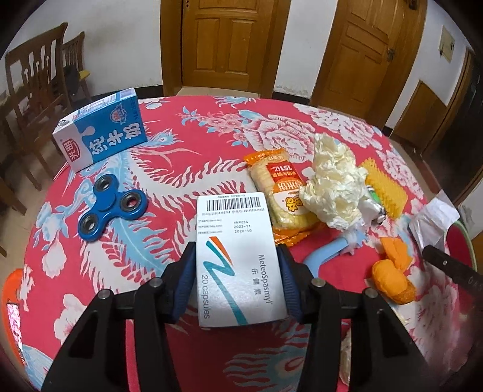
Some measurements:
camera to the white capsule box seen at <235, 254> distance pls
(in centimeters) about 10.7 centimeters
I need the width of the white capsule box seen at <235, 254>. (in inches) about 1.9 inches
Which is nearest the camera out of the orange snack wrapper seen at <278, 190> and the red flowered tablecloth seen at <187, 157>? the orange snack wrapper
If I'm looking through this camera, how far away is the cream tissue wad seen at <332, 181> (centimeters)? about 10.5 centimeters
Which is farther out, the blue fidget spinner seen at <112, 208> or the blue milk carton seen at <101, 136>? the blue milk carton
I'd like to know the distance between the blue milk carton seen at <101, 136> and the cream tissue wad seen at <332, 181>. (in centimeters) about 22.5 centimeters
